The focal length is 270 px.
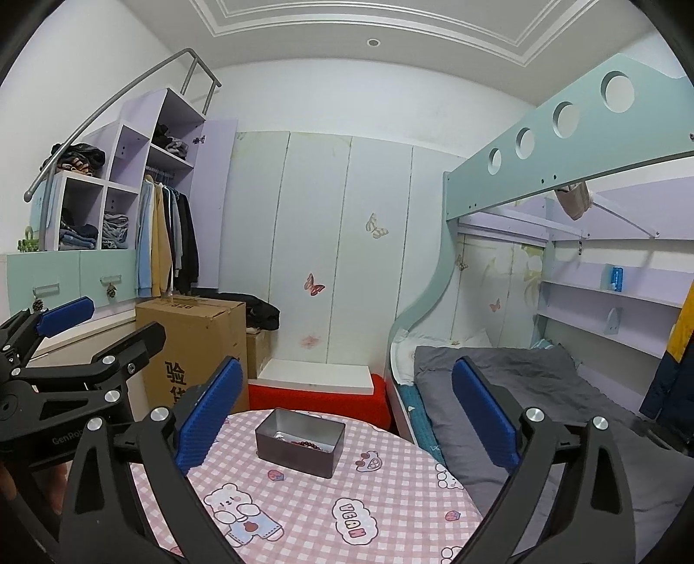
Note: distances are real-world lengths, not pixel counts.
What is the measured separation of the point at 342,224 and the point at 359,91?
3.150 feet

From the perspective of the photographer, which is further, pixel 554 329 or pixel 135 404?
pixel 554 329

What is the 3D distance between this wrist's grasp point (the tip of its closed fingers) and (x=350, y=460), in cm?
41.7

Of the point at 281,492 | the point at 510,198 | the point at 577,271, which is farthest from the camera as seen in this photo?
the point at 577,271

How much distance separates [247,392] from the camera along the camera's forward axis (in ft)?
4.028

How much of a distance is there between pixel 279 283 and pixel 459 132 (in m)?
1.573

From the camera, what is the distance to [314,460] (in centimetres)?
36.9

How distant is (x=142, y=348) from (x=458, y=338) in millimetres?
1770

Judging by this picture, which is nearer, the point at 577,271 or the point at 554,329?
the point at 577,271

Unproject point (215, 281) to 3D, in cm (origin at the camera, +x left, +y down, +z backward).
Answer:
(80.4, -0.9, -152.7)

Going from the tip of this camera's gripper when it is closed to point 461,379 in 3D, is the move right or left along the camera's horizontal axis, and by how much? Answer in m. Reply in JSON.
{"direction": "right", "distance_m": 0.049}

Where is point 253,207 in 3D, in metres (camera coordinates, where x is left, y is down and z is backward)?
(0.567, -0.464, -1.541)

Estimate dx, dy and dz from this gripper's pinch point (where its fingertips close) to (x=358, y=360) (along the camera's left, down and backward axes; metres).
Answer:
(-0.076, 0.455, -1.518)

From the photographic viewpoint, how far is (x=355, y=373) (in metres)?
1.522

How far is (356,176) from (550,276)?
5.002 ft

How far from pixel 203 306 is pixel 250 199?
802 millimetres

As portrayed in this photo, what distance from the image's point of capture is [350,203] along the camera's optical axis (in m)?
1.548

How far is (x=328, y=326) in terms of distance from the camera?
162.3 cm

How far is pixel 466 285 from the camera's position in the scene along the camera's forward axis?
5.241 feet

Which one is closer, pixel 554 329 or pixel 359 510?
pixel 359 510

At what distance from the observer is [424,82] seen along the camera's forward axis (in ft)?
4.842

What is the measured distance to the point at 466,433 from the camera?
772 millimetres

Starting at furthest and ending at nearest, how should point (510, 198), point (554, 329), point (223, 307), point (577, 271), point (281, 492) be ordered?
point (554, 329)
point (577, 271)
point (223, 307)
point (510, 198)
point (281, 492)

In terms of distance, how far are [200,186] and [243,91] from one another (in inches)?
30.70

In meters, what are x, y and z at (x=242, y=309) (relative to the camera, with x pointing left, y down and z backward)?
(0.476, 0.122, -1.175)

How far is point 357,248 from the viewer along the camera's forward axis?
157.6 cm

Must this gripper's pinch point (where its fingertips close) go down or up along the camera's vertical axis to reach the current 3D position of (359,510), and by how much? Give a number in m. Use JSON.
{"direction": "down", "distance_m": 0.308}
